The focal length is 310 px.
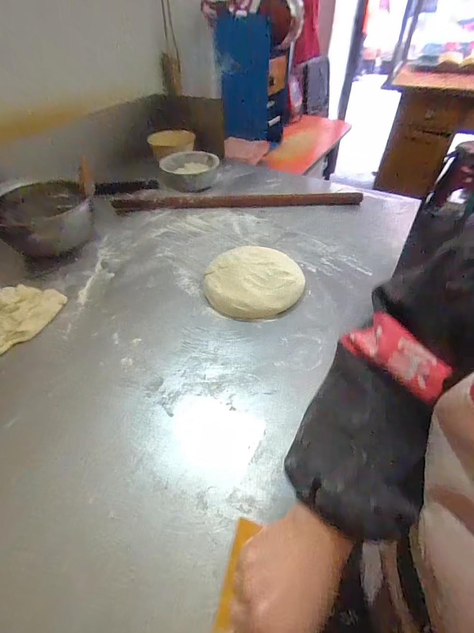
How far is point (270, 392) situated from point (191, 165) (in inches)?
35.37

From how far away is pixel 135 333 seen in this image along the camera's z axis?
0.59 m

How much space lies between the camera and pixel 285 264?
2.180 ft

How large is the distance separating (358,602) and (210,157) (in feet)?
3.74

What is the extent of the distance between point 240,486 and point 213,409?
11.7 centimetres

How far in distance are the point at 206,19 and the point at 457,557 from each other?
1485mm

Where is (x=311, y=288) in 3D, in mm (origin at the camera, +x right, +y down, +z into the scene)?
(160, -61, 661)

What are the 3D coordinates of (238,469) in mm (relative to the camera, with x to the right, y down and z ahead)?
(2, 206, 410)

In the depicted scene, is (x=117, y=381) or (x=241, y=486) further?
(x=117, y=381)

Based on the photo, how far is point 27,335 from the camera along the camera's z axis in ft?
1.90

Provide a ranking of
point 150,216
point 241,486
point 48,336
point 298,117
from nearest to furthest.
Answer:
point 241,486
point 48,336
point 150,216
point 298,117

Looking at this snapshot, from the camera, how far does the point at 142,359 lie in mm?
546

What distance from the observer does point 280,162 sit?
1.56 metres

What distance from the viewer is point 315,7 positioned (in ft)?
4.62

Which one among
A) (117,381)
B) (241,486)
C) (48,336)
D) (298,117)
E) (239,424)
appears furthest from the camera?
(298,117)

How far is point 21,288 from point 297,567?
70.0cm

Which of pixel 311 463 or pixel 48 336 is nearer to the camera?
pixel 311 463

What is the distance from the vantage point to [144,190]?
3.254 feet

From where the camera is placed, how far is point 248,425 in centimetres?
45.5

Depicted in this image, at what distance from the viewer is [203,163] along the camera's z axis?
1080mm

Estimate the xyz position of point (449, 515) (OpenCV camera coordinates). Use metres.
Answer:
(0.133, 0.124, 0.191)

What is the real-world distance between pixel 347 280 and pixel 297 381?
0.986 feet
